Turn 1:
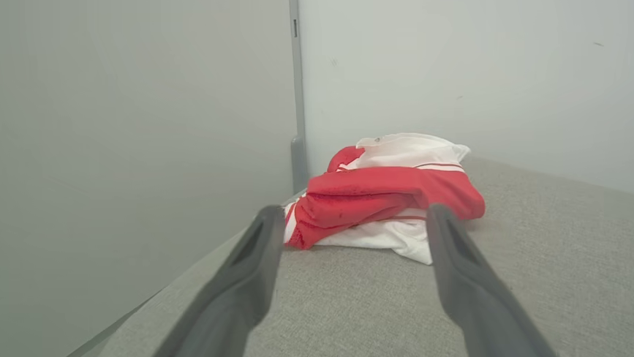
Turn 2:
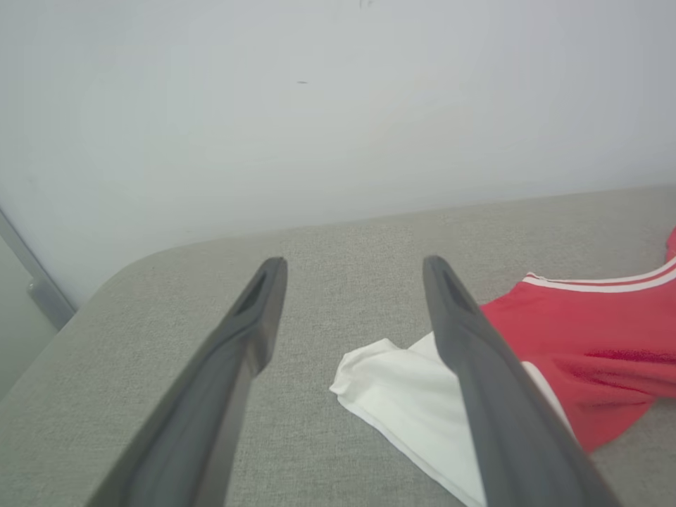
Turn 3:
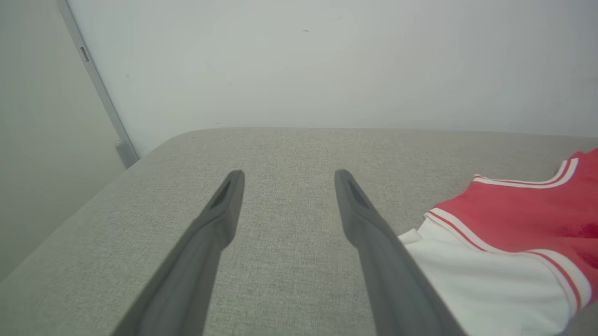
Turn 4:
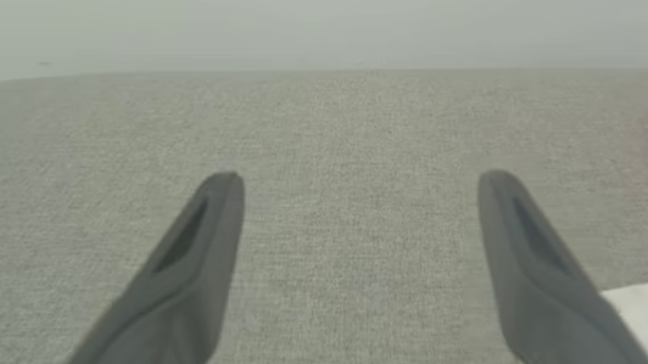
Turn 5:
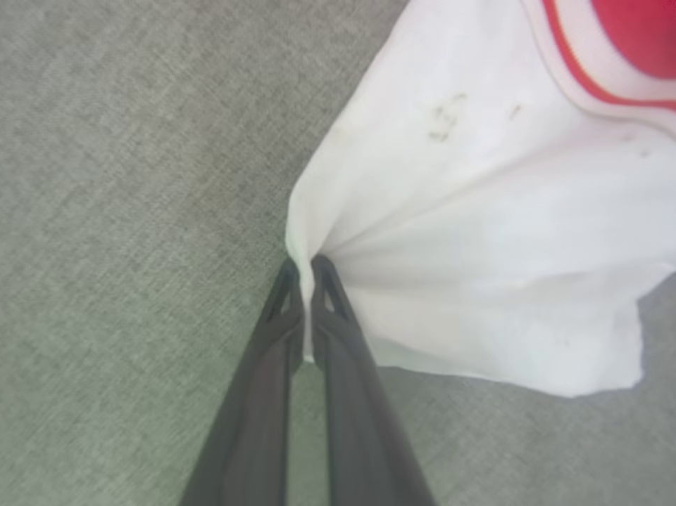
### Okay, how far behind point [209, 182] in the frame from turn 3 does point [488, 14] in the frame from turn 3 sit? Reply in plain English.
It's 12.2 centimetres farther away.

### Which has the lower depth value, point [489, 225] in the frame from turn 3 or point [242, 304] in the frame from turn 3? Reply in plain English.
I'd say point [242, 304] in the frame from turn 3.

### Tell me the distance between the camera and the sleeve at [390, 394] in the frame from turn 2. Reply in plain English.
It's roughly 24.0 centimetres from the lens.

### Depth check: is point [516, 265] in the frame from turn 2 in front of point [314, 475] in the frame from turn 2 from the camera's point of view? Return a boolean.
False

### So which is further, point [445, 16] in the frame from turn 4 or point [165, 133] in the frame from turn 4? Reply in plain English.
Looks like point [445, 16] in the frame from turn 4.

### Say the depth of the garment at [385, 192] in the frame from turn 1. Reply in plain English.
It's 31.0 centimetres away.

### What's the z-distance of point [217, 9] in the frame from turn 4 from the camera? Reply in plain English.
Roughly 59.5 centimetres.

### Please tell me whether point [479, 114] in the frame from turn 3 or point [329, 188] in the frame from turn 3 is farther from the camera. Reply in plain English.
I'd go with point [479, 114] in the frame from turn 3.

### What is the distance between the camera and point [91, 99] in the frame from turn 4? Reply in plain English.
Somewhere near 42.6 centimetres.

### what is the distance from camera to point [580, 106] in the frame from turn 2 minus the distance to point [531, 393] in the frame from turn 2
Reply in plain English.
Around 45.3 centimetres deeper.

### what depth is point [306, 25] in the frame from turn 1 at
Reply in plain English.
Point [306, 25] in the frame from turn 1 sits about 84.4 centimetres away.

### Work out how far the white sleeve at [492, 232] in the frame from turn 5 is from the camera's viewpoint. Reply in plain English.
9.6 centimetres, roughly.

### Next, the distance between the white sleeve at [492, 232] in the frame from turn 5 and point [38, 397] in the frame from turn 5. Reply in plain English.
roughly 14.1 centimetres

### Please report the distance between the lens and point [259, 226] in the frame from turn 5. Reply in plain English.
Close to 9.6 centimetres.

